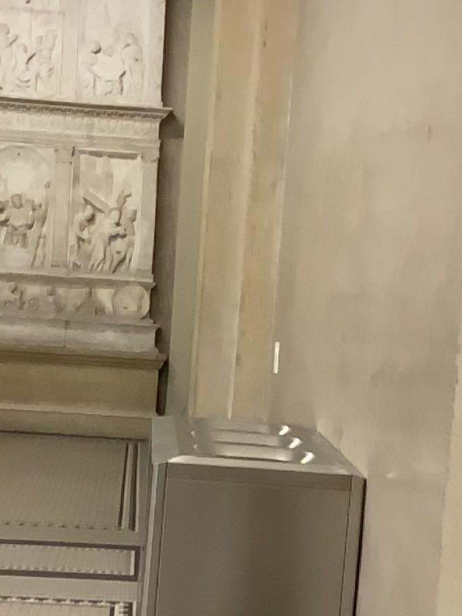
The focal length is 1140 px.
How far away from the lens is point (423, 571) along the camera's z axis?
2385mm

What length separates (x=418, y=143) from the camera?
2766mm

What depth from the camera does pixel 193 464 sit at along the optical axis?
3.02 metres

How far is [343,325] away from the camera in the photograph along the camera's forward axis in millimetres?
3811

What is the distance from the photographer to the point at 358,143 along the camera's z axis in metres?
3.58

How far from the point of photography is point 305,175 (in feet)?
15.0

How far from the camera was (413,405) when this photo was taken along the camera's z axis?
8.53 ft

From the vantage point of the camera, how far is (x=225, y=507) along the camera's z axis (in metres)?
3.02
